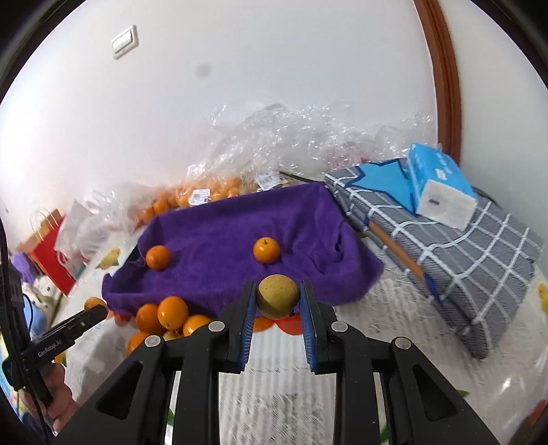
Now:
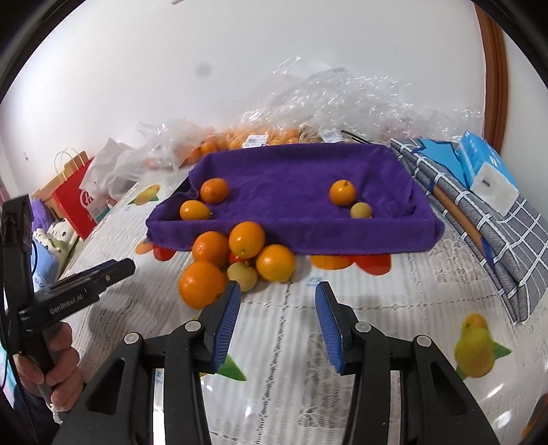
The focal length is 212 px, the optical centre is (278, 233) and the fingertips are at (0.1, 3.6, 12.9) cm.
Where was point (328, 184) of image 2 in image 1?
[254, 242]
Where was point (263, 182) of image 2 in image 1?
[203, 242]
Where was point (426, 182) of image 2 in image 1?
[362, 218]
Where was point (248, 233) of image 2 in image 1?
[170, 308]
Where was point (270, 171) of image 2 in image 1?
[210, 228]
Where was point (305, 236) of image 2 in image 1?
[230, 299]
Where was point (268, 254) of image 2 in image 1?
[190, 325]
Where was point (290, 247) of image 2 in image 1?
[215, 313]
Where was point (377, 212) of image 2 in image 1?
[303, 265]
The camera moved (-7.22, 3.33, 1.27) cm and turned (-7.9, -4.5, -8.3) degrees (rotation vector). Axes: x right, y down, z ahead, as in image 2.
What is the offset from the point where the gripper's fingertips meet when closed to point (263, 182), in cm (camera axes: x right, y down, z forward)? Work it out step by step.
Same point in image 1: (203, 242)
Lens distortion: too large to triangulate
Estimated depth: about 32.1 cm
Right of the camera = (x - centre x) * depth / focal length = (263 - 278) * 32.1 / 212 = -2.3 cm
Down from the camera = (y - centre y) * depth / focal length = (182 - 233) * 32.1 / 212 = -7.7 cm
From the fingertips = (right, down, depth) - fingertips = (-2.3, -7.7, 32.1) - (0.1, 3.6, 12.9) = (-2.4, -11.3, 19.2) cm
Between the fingers? no
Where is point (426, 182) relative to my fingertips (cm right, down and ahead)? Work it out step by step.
Same point in image 1: (362, 218)
Lens distortion: too large to triangulate
Estimated depth: about 23.5 cm
Right of the camera: about 20.6 cm
Down from the camera: about -7.0 cm
From the fingertips = (right, down, depth) - fingertips = (20.6, -7.0, 23.5) - (0.1, 3.6, 12.9) = (20.5, -10.6, 10.6) cm
Between the fingers? no
